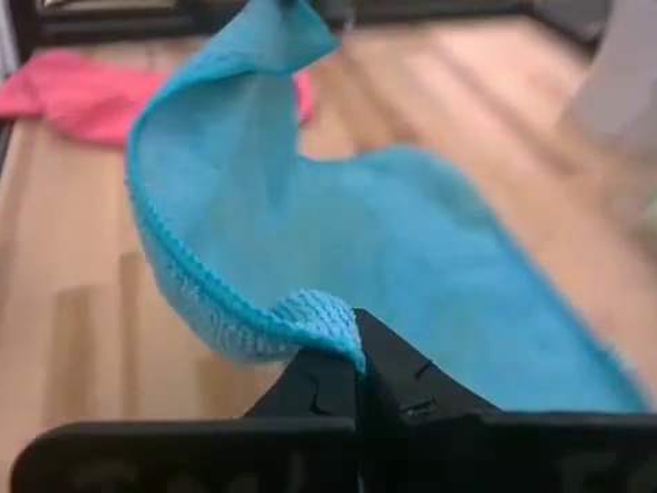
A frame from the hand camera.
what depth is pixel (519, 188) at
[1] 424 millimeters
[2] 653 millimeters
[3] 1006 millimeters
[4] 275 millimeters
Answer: 1
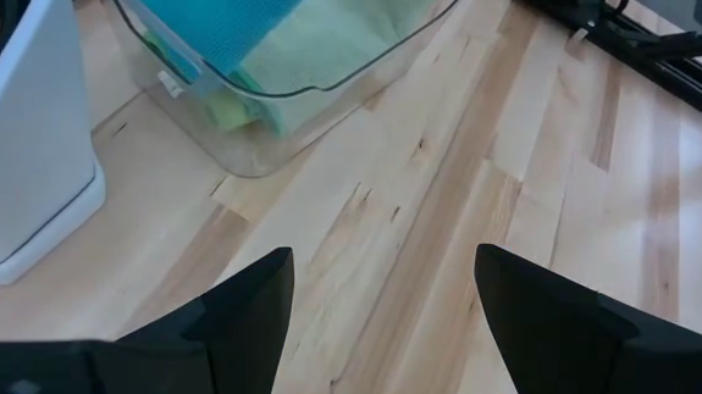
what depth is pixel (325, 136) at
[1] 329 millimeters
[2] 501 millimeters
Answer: 1
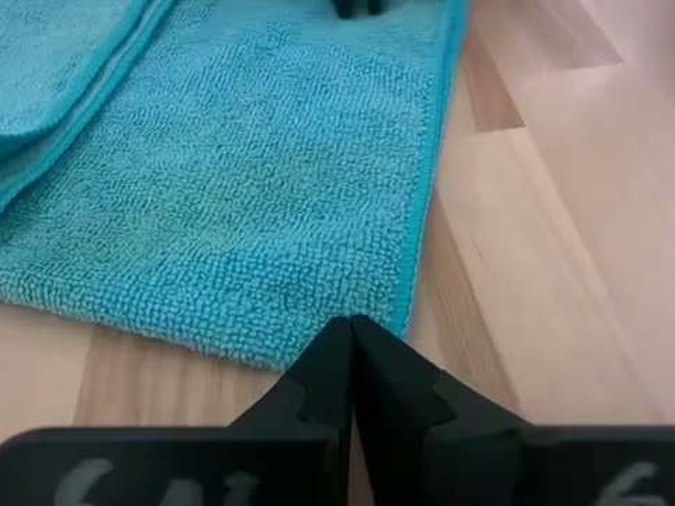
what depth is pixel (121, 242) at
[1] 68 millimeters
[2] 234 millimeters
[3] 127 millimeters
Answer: 3
